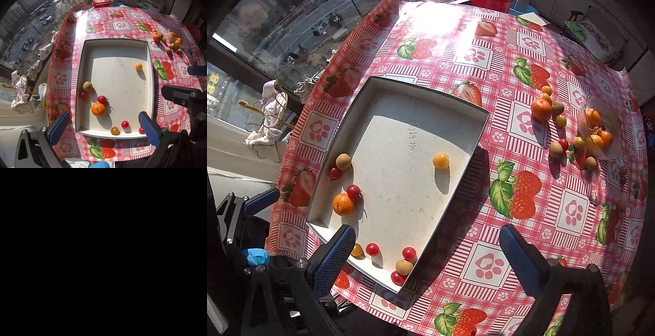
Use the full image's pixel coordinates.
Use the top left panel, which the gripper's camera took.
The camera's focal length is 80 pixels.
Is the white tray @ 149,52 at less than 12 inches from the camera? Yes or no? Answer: yes
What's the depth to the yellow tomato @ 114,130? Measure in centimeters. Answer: 20.0 centimeters
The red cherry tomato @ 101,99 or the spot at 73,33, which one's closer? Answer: the red cherry tomato @ 101,99
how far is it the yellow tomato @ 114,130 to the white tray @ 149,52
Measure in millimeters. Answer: 250 millimeters
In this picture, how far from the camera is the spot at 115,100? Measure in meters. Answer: 0.229 meters
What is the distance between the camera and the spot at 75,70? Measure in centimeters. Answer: 27.7 centimeters
